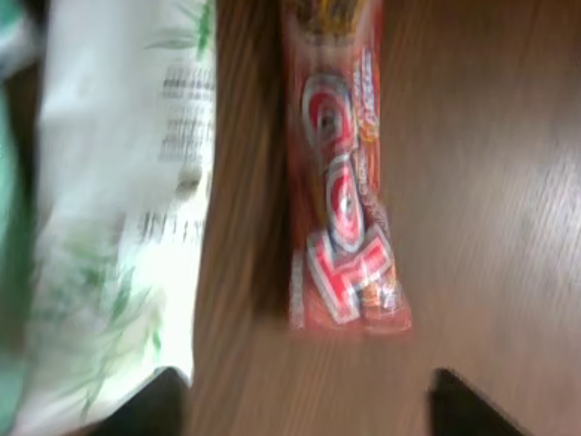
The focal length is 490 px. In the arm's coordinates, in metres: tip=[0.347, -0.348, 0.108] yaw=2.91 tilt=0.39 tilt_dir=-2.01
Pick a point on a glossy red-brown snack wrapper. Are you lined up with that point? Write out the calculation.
Glossy red-brown snack wrapper: at (346, 299)
Where the gripper would land: (282, 284)
Offset right in the image ≈ 0.023 m
Offset up in the image ≈ -0.001 m
Image right, in the arm's axes = (cos(yaw), sin(yaw)) = (cos(2.91), sin(2.91)) = (-0.973, 0.230)
Image up, in the arm's axes = (-sin(yaw), cos(yaw)) = (-0.230, -0.973)
Move = offset right × image right + offset up × image up = 0.023 × (-0.973, 0.230) + (-0.001) × (-0.230, -0.973) = (-0.022, 0.006) m
Goal = tip + move = (0.347, -0.348) + (-0.022, 0.006) = (0.325, -0.342) m
Distance to move = √((-0.022)² + 0.006²) = 0.023 m
Lined up (within 0.02 m)? 0.023 ≥ 0.02, so no
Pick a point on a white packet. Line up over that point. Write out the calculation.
White packet: at (127, 107)
Where the gripper would land: (282, 284)
Offset right in the image ≈ -0.054 m
Offset up in the image ≈ 0.067 m
Image right, in the arm's axes = (cos(yaw), sin(yaw)) = (cos(2.91), sin(2.91)) = (-0.973, 0.230)
Image up, in the arm's axes = (-sin(yaw), cos(yaw)) = (-0.230, -0.973)
Move = offset right × image right + offset up × image up = -0.054 × (-0.973, 0.230) + 0.067 × (-0.230, -0.973) = (0.037, -0.078) m
Goal = tip + move = (0.347, -0.348) + (0.037, -0.078) = (0.384, -0.426) m
Distance to move = √(0.037² + (-0.078)²) = 0.086 m
Lined up before moving (within 0.02 m)? 0.086 ≥ 0.02, so no
